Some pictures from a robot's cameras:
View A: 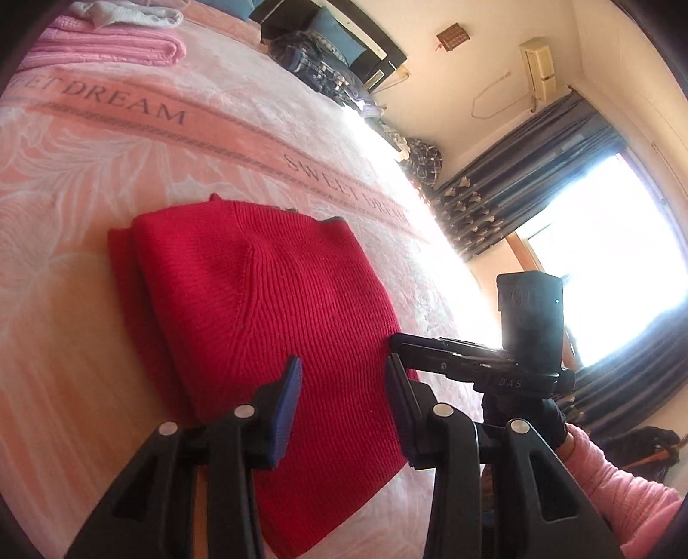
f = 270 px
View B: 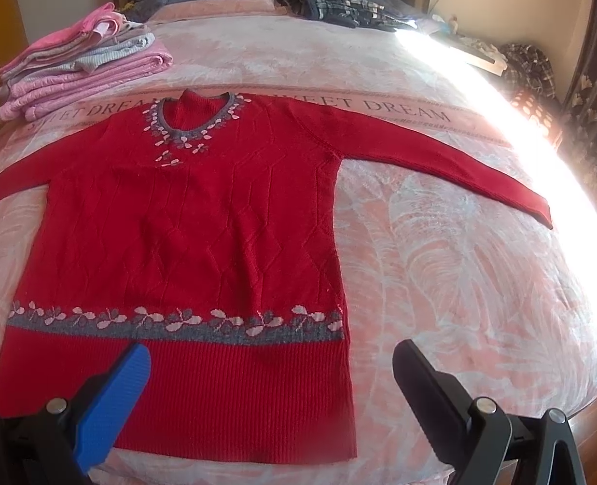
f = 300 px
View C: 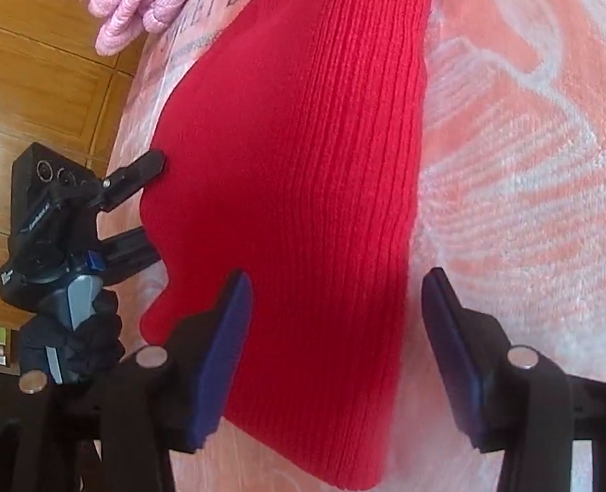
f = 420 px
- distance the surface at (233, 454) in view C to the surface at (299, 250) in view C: 15.4 centimetres
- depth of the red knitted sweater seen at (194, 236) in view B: 30.8 centimetres
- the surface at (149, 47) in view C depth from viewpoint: 60.0 centimetres
